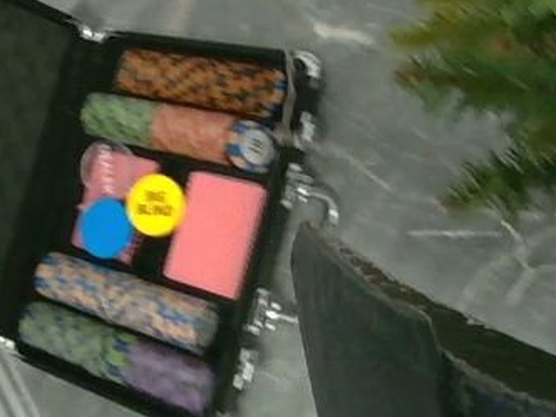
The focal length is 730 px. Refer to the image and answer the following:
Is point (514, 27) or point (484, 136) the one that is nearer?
point (514, 27)

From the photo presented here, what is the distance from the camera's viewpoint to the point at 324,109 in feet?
1.926

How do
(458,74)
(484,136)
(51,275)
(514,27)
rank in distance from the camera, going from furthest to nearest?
(51,275), (484,136), (458,74), (514,27)

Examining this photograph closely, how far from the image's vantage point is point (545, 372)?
0.282 feet

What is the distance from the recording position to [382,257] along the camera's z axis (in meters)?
0.557

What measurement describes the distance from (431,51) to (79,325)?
38.4 centimetres

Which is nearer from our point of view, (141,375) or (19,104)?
(141,375)

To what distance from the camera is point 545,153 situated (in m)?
0.291

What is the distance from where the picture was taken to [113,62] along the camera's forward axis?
61.3 cm

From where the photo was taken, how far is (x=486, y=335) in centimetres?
10.0

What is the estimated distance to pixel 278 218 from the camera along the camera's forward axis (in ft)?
1.827

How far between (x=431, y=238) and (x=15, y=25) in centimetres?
37.1

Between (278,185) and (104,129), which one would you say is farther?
(104,129)

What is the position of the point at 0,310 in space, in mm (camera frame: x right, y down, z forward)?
(-240, 89, 604)

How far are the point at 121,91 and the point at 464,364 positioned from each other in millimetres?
555

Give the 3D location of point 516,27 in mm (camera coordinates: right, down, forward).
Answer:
(69, -54, 229)

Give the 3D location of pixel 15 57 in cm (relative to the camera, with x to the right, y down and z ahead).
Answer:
(-22.3, -12.8, 58.4)

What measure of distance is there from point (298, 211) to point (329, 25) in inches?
6.01

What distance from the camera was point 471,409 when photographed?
78mm

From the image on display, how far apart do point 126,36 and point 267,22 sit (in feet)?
0.398

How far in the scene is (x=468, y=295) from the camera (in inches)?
21.15

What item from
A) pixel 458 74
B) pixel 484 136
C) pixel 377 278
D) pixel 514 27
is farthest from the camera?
pixel 484 136

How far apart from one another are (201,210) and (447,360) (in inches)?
19.60
